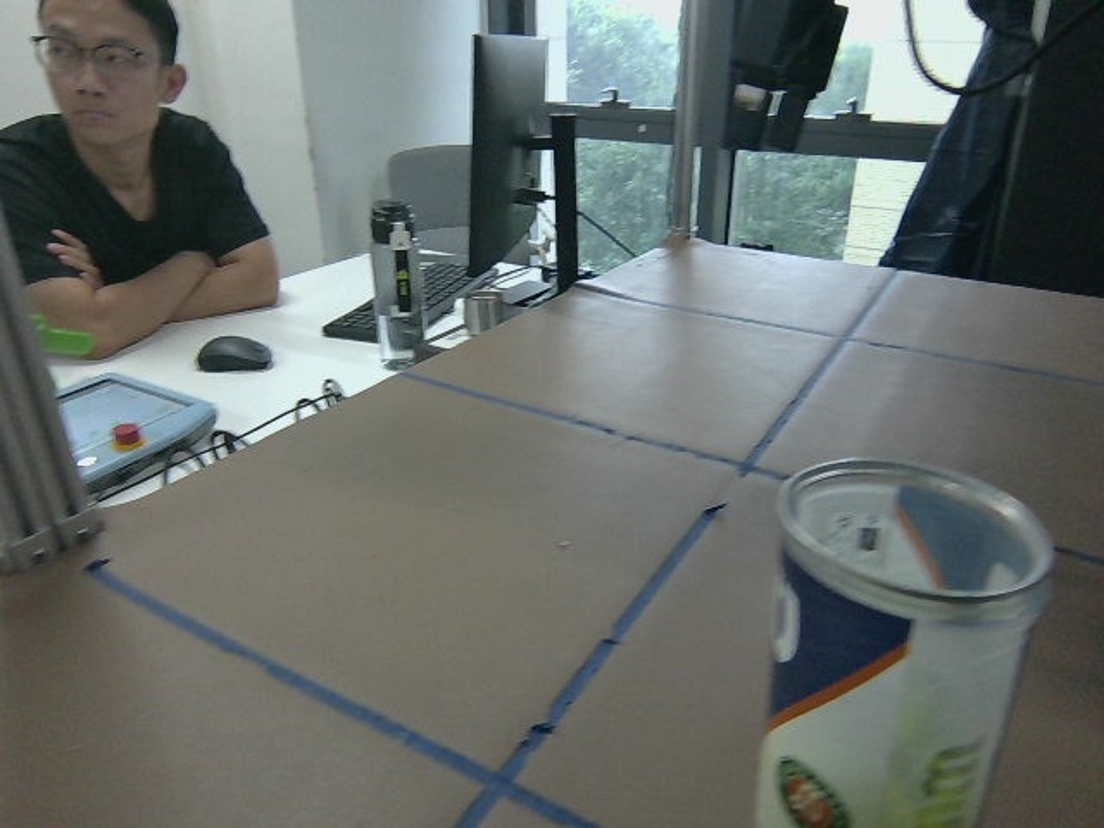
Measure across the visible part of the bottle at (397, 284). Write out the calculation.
Real span ≈ 6.4 cm
Edge pixels: (375, 286), (421, 283)
Span in pixels = √((421 - 375)² + (286 - 283)²) = 46 px
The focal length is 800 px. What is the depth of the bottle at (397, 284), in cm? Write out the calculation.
Distance from the camera = focal length × real span / span in pixels = 800 × 6.4 / 46 = 111.3 cm
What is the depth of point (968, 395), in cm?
86.8
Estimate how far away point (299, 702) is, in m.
0.46
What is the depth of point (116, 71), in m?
1.16
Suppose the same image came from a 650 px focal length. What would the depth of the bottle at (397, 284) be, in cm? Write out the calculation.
Distance from the camera = focal length × real span / span in pixels = 650 × 6.4 / 46 = 90.4 cm
